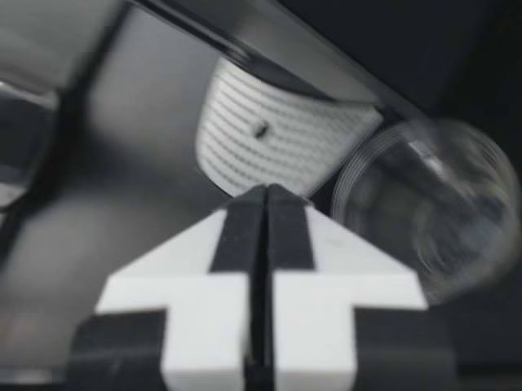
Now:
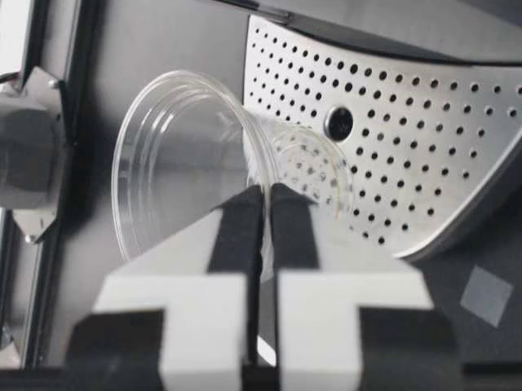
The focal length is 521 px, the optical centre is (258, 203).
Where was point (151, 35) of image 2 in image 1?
[145, 63]
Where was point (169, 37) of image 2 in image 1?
[160, 66]
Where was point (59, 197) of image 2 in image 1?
[34, 175]
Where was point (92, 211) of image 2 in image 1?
[60, 191]
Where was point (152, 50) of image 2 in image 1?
[144, 74]
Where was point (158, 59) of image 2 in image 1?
[147, 81]
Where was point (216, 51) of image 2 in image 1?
[194, 82]
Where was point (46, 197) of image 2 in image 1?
[21, 175]
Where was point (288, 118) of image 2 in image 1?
[234, 125]
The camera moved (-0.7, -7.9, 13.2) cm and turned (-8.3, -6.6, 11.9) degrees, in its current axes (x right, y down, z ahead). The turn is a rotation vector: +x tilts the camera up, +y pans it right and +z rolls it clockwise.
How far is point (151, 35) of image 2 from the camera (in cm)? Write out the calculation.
Same point in image 1: (145, 63)
Lens distortion: small
With the camera's turn undone = (145, 63) rotated by (8.3, 6.6, -11.9) degrees = (168, 4)
Disparity in y = 4 - 35 = -31 px
Pixels from centre = 4 - 203 = -199 px
Depth = (focal length · move down - pixels from centre · move ahead) / disparity = (521 · (-7.9) - (-199) · 13.2) / (-31) = (-4115.9 - (-2626.8)) / (-31) = -1489.1 / (-31) = 48.0 cm
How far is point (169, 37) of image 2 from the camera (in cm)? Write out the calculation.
Same point in image 1: (160, 66)
Lens distortion: small
With the camera's turn undone = (160, 66) rotated by (8.3, 6.6, -11.9) degrees = (183, 4)
Disparity in y = 4 - 37 = -33 px
Pixels from centre = 4 - 203 = -199 px
Depth = (focal length · move down - pixels from centre · move ahead) / disparity = (521 · (-7.9) - (-199) · 13.2) / (-33) = (-4115.9 - (-2626.8)) / (-33) = -1489.1 / (-33) = 45.1 cm
